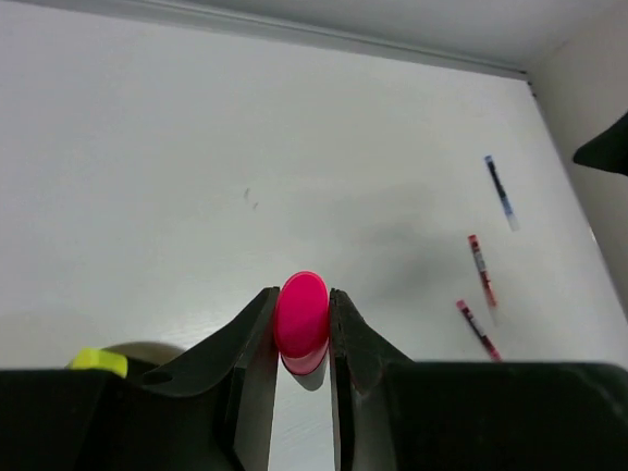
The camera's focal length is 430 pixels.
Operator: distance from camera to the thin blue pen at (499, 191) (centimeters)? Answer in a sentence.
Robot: It's roughly 74.2 centimetres from the lens.
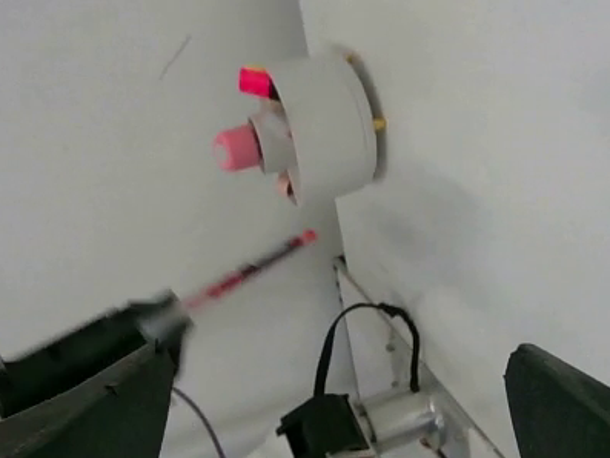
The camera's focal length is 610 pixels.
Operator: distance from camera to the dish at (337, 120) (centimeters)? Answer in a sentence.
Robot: It's roughly 57.7 centimetres from the lens.
